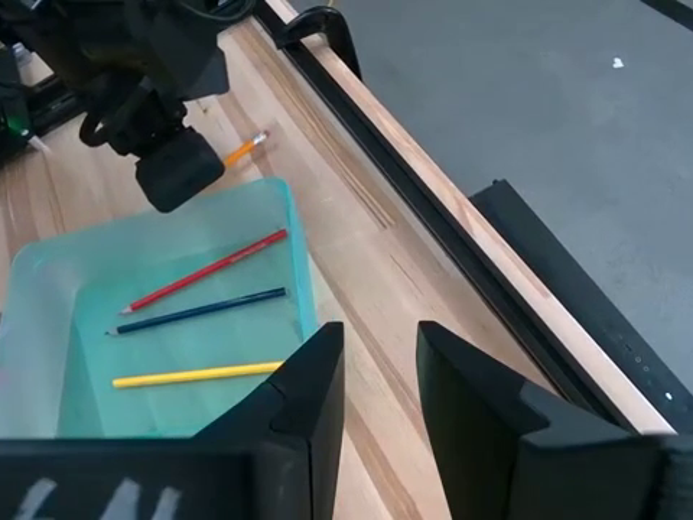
The distance from the camera to the red pencil at x=210, y=270 is 43.7 cm.
The distance from the camera to point x=381, y=46 is 179.2 cm.
The distance from the camera to the yellow pencil at x=202, y=374 is 38.8 cm.
The distance from the camera to point x=400, y=71 is 171.0 cm.
